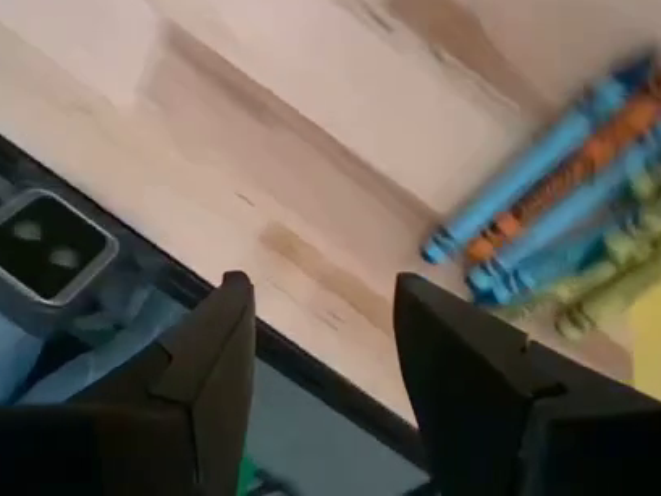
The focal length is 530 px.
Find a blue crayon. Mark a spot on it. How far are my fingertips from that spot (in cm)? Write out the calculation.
Where the fingertips would meet: pixel (332, 295), depth ≈ 10.9 cm
Blue crayon: pixel (602, 102), depth ≈ 14.9 cm
Ahead = object depth - fingertip depth = 14.9 - 10.9 = 4.0 cm
Right of the fingertips ≈ 8.1 cm
Down from the fingertips ≈ -4.8 cm
Straight-line distance = sqrt(ahead^2 + right^2 + down^2) = sqrt(4.0^2 + 8.1^2 + (-4.8)^2) = 10.2 cm
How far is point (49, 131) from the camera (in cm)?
22.3
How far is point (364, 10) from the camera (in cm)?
16.0
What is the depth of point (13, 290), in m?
0.20
